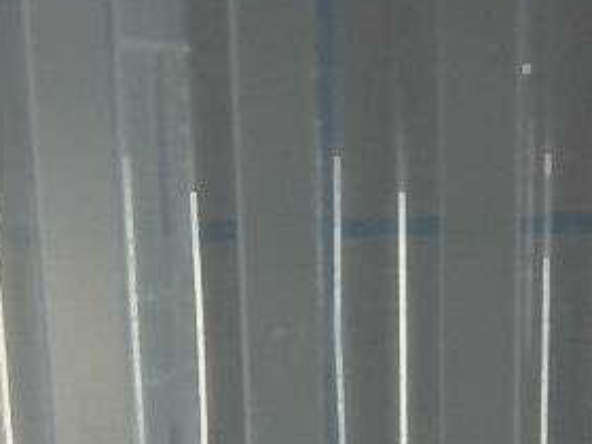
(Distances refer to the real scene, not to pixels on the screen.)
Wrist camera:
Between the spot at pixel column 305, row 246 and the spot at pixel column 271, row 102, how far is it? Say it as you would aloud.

seven centimetres

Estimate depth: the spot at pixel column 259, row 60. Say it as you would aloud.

forty-eight centimetres

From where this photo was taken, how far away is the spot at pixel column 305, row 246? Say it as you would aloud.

forty-nine centimetres

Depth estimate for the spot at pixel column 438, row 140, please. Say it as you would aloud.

forty-eight centimetres

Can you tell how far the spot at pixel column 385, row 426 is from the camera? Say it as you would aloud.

forty-nine centimetres

